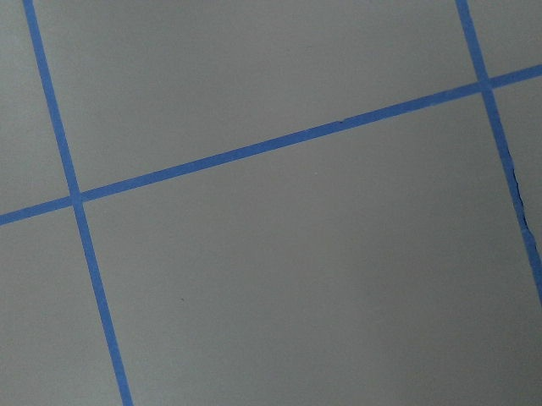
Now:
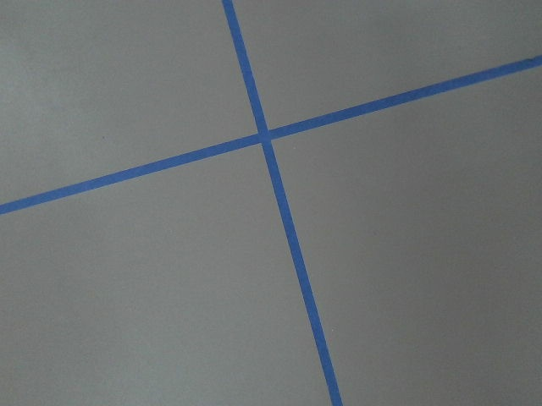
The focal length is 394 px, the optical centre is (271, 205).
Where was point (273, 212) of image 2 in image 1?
[84, 277]
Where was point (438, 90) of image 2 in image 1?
[249, 153]
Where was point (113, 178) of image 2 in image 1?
out of view
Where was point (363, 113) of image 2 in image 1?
[174, 176]
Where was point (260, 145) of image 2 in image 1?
[72, 207]
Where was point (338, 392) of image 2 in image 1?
out of view
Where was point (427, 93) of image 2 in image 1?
[238, 156]
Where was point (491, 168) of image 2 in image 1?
[302, 236]
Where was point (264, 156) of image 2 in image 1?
[75, 218]
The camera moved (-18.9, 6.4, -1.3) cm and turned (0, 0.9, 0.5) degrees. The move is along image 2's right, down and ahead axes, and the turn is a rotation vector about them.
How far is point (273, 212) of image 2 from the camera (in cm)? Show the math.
In image 1: (84, 277)
Lens distortion: small
Corrected for the turn = (84, 277) rotated by (0, -0.9, -0.5) degrees = (77, 279)
Disparity in x = 77 - 273 = -196 px
Pixels from centre = 77 - 271 = -194 px
Depth = (focal length · move right - pixels from centre · move ahead) / disparity = (394 · (-18.9) - (-194) · (-1.3)) / (-196) = (-7446.6 - 252.2) / (-196) = -7698.8 / (-196) = 39.3 cm
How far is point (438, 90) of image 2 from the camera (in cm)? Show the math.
In image 1: (249, 153)
Lens distortion: small
Corrected for the turn = (249, 153) rotated by (0, -0.9, -0.5) degrees = (242, 153)
Disparity in x = 242 - 438 = -196 px
Pixels from centre = 242 - 271 = -29 px
Depth = (focal length · move right - pixels from centre · move ahead) / disparity = (394 · (-18.9) - (-29) · (-1.3)) / (-196) = (-7446.6 - 37.7) / (-196) = -7484.3 / (-196) = 38.2 cm
